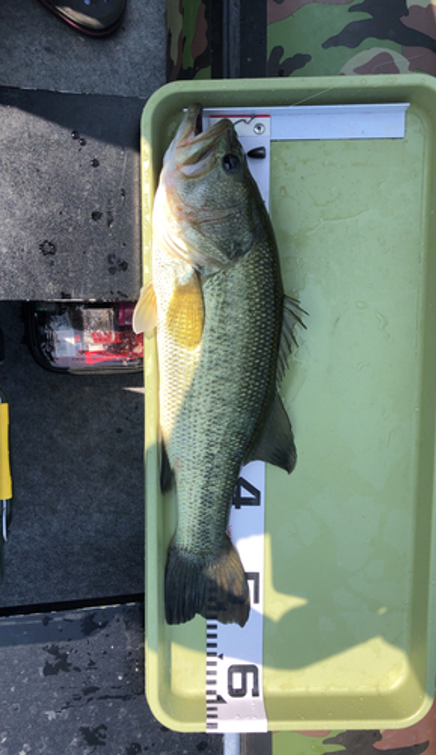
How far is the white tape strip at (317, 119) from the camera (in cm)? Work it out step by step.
Opposite edges: (202, 124), (404, 120)
True size ≈ 19.8 cm
Size in the image = √((404 − 202)² + (124 − 120)²) = 202 px
Focal length ≈ 470 px
Depth = focal length × true size ÷ size in the image = 470 × 19.8 ÷ 202 = 46.1 cm
